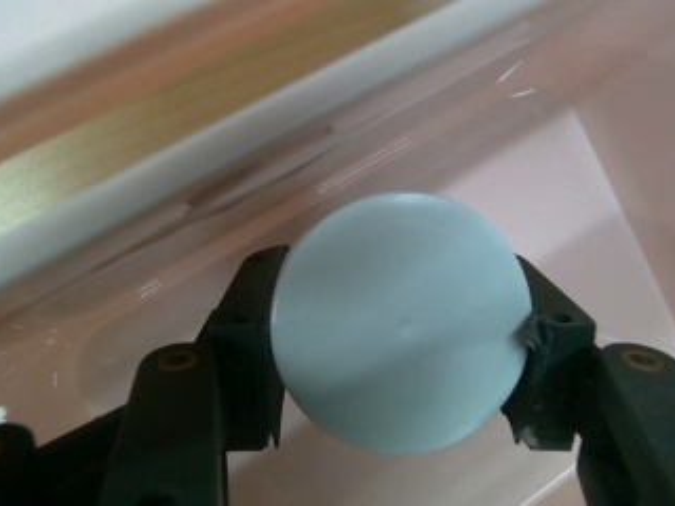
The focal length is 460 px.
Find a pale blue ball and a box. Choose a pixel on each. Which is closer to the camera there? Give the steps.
Pale blue ball: pixel (401, 321), depth ≈ 7.7 cm
Box: pixel (616, 148), depth ≈ 17.1 cm
Compare the depths: 7.7 < 17.1
Closer: pale blue ball
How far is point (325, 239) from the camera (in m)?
0.078
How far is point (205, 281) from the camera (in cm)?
14.9
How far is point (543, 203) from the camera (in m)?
0.175
